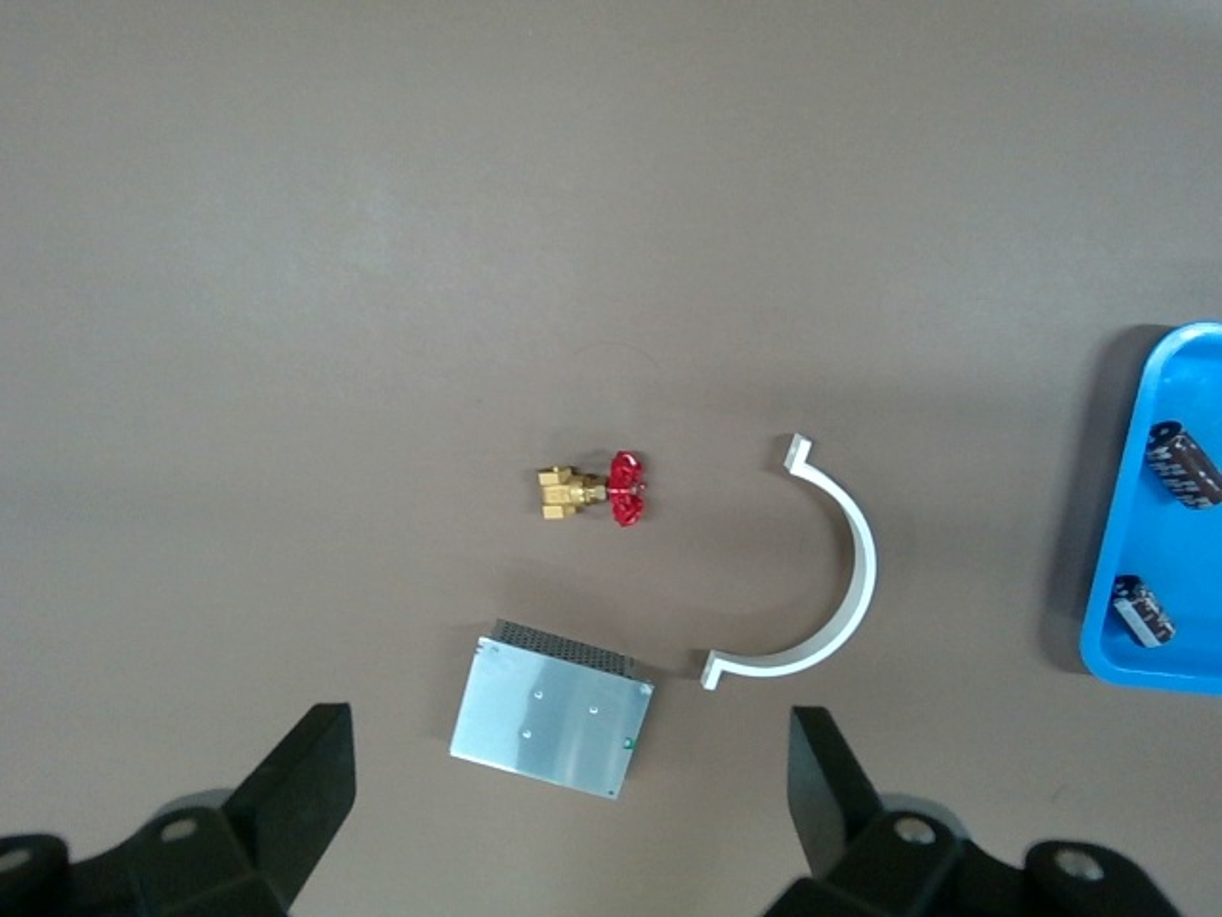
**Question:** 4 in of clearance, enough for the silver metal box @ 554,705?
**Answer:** nope

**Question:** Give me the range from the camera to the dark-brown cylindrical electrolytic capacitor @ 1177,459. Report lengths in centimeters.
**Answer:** Roughly 50.8 cm.

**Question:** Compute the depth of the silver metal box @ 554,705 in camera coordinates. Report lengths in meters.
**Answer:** Roughly 0.537 m from the viewpoint.

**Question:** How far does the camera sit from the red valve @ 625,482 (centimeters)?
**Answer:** Depth: 50.4 cm.

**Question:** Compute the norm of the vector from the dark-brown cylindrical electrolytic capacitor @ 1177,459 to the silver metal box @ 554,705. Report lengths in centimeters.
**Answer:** approx 47.0 cm

